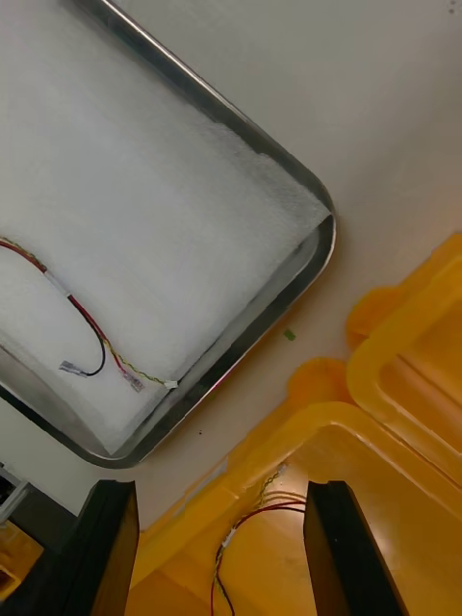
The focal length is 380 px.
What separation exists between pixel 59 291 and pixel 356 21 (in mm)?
241

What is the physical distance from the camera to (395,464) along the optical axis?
0.644 ft

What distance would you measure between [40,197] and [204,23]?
14.5 centimetres

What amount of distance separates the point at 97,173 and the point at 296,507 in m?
0.285

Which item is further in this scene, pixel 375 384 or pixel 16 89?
pixel 16 89

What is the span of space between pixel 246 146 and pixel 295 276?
0.071m

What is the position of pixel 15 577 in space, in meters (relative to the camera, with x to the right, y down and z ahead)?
(-0.813, 1.059, 1.477)

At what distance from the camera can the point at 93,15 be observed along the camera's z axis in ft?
0.679

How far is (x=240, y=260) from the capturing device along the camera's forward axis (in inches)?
9.31

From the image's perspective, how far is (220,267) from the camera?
24.0 cm

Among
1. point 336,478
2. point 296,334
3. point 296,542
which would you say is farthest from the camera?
point 296,542

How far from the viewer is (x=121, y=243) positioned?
249 millimetres

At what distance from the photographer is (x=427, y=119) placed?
19.8cm

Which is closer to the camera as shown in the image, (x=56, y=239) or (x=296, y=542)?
(x=56, y=239)

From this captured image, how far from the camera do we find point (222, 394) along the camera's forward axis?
0.282 metres

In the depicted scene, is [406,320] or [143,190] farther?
[143,190]

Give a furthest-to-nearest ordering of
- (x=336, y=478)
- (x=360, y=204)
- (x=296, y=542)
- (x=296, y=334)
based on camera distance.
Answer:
(x=296, y=542)
(x=336, y=478)
(x=296, y=334)
(x=360, y=204)

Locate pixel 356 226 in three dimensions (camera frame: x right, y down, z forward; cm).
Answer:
(7.9, -4.8, 22.3)

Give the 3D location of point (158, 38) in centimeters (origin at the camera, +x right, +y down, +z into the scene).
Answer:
(-3.6, -15.0, 20.9)

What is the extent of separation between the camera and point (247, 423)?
0.944 feet

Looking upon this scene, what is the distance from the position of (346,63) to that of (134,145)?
0.412 feet

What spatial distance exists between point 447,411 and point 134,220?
23.3cm

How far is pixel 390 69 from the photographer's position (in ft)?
0.634
